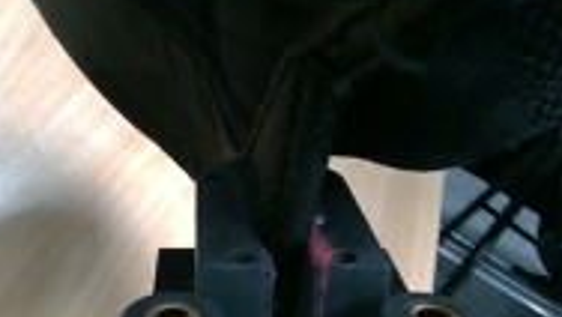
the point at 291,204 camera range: 3.4 inches
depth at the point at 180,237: 10.1 inches
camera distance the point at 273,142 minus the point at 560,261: -24.9 inches
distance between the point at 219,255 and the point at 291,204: 0.5 inches
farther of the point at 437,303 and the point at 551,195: the point at 551,195
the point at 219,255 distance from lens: 3.2 inches
